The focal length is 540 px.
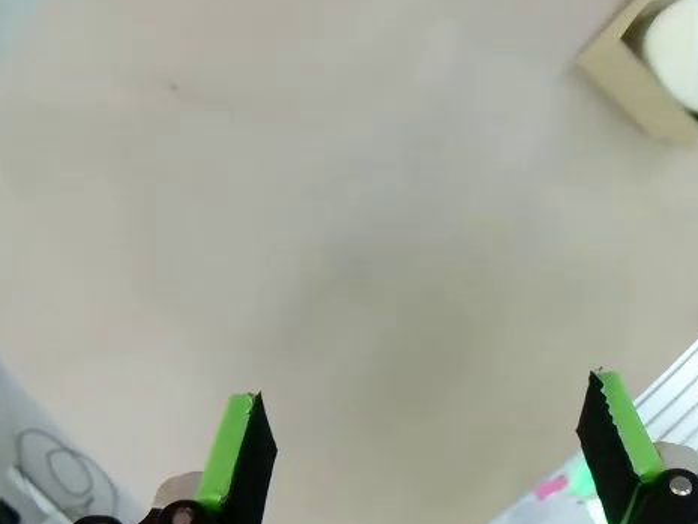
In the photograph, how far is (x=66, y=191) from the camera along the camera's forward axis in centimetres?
42.6

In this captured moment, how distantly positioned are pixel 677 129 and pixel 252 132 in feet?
0.99

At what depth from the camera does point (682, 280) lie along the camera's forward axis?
37.3cm

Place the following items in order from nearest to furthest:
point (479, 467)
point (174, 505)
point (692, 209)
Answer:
point (174, 505) < point (692, 209) < point (479, 467)

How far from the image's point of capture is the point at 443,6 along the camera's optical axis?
35.9 centimetres

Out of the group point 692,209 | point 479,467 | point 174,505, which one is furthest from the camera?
point 479,467

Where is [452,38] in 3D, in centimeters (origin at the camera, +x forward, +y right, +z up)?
(36.2, 7.2, 16.1)

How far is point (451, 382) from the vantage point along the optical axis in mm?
414

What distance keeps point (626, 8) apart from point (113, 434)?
0.57 meters

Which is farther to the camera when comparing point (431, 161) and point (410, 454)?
point (410, 454)

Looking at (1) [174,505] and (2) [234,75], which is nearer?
(1) [174,505]

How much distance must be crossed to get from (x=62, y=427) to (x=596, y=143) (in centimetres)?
54.3

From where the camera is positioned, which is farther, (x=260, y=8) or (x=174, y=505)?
(x=260, y=8)

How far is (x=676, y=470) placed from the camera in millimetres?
88

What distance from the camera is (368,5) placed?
366mm

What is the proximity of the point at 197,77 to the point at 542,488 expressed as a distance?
0.55 meters

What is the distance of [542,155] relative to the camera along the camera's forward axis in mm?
370

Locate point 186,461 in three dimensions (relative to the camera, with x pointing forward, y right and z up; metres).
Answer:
(0.462, -0.151, -0.181)

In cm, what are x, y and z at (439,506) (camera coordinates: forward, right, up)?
(43.9, 7.6, -21.4)

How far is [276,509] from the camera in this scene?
460 mm

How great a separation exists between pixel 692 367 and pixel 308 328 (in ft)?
1.43

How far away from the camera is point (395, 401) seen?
1.387 ft

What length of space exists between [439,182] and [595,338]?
0.17m
